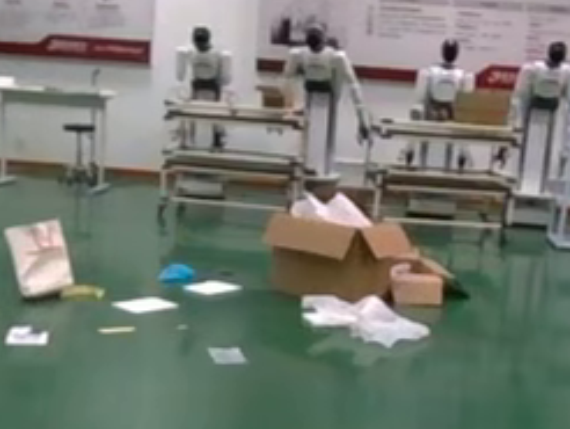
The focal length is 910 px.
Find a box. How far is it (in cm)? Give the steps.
Location: (318, 256)
Endpoints: (272, 253), (392, 264)
Size in pixels = sqrt((392 - 272)^2 + (264 - 253)^2) = 121 px
Real size ≈ 60.6 cm
Distance from the camera = focal length * real size / size in pixels = 910 * 60.6 / 121 = 455.8 cm
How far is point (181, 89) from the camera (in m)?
7.206
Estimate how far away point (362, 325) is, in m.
4.071
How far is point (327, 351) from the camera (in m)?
3.839
